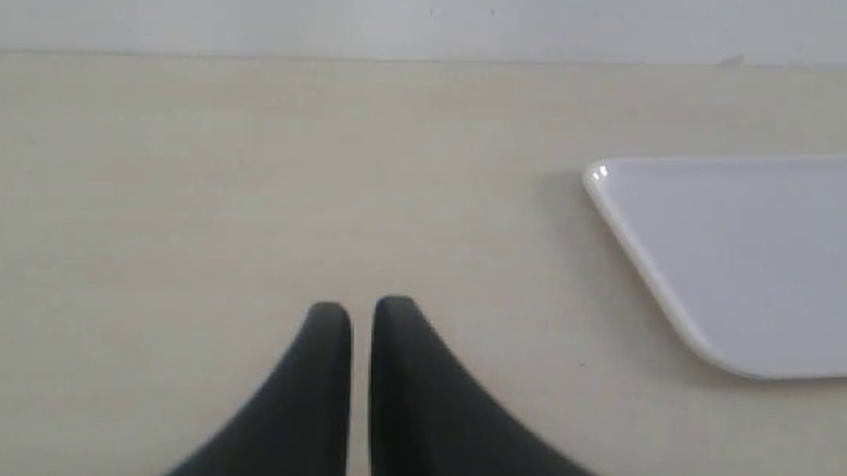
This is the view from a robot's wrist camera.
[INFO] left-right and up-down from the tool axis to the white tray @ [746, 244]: Right by 8.8 in, down by 4.7 in
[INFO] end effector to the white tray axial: 12.3 in
